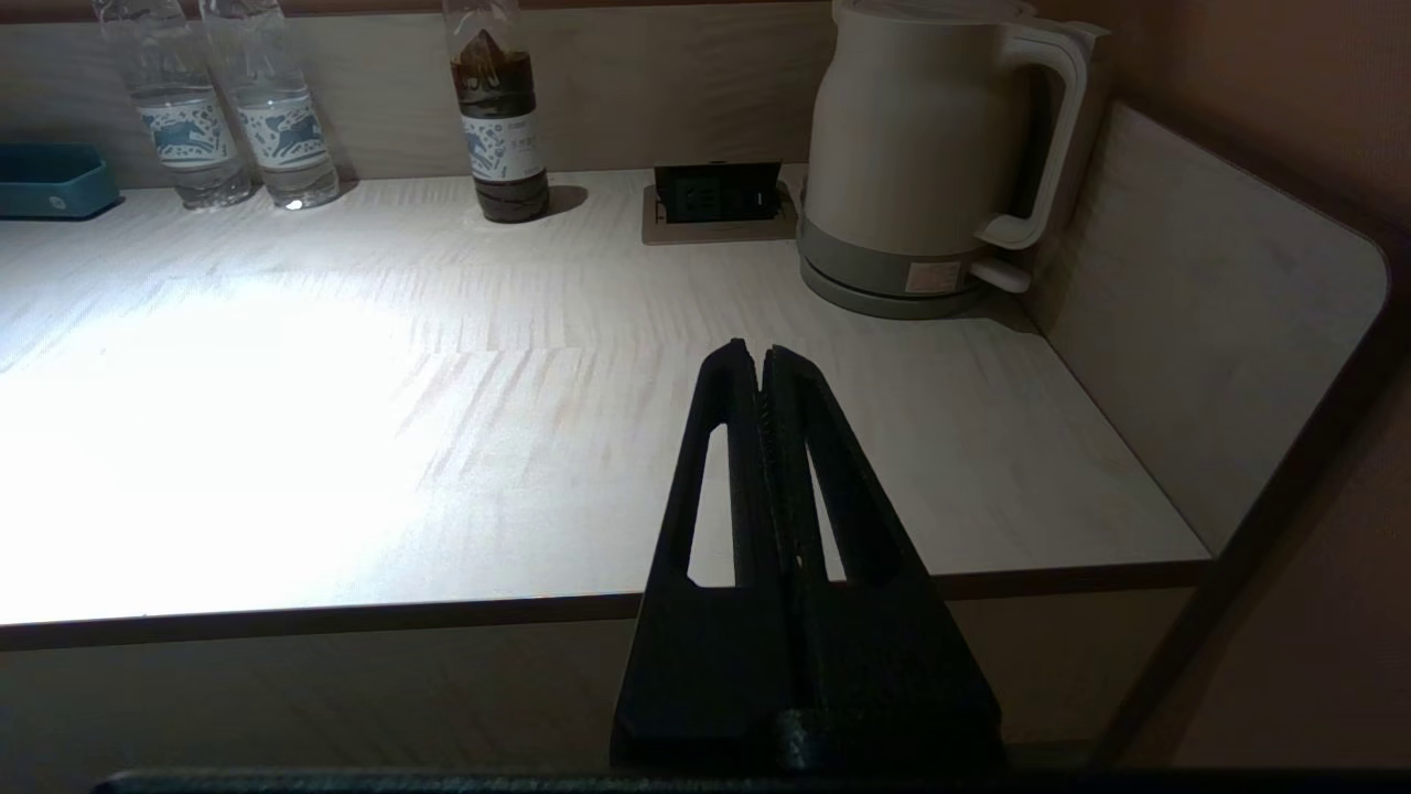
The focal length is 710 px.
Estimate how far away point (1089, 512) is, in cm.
36.4
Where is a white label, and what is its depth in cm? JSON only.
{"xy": [502, 139], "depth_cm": 59.0}
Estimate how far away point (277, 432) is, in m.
0.41
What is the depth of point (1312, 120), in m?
0.29
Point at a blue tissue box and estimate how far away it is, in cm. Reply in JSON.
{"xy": [56, 180], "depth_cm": 66.2}
